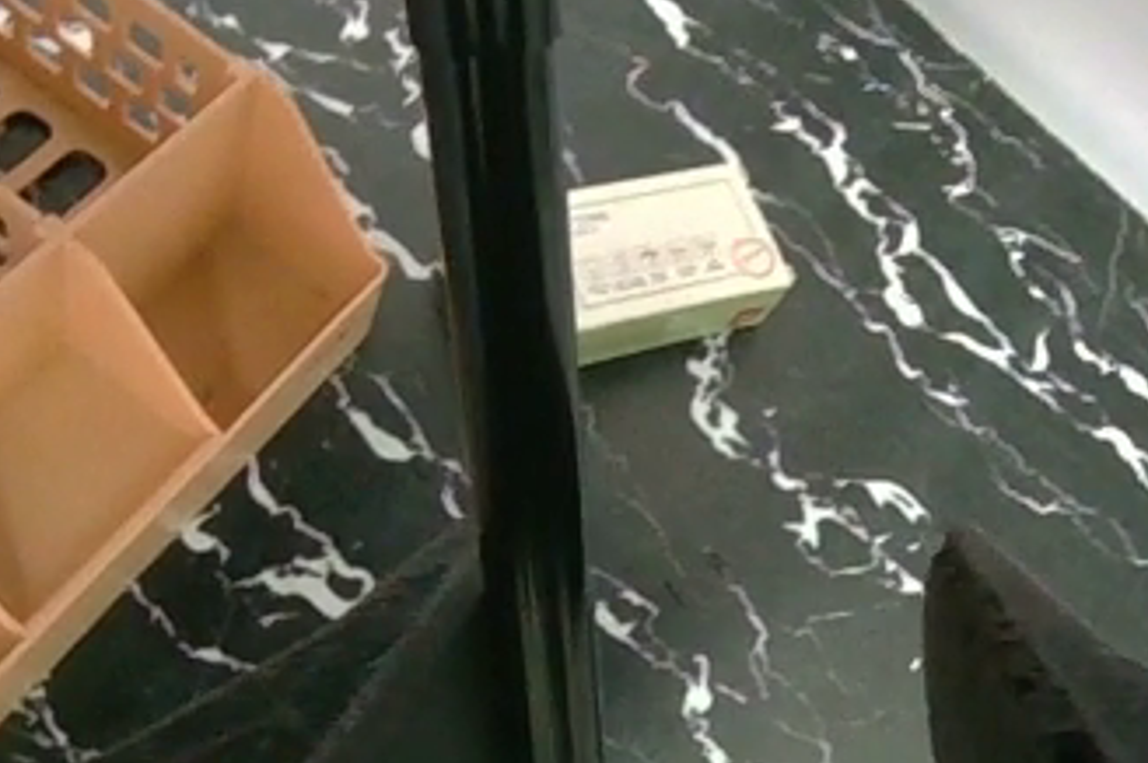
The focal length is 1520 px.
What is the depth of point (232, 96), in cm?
45.9
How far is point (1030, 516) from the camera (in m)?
0.61
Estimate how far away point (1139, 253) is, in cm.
69.8
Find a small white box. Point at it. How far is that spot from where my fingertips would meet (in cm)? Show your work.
Where the fingertips would meet: pixel (722, 545), depth ≈ 14.9 cm
Small white box: pixel (684, 278), depth ≈ 55.5 cm
Forward = object depth - fingertip depth = 55.5 - 14.9 = 40.6 cm
Right of the fingertips ≈ -2.0 cm
Down from the fingertips ≈ -4.9 cm
Distance = √(forward² + right² + down²) = √(40.6² + (-2.0)² + (-4.9)²) = 40.9 cm
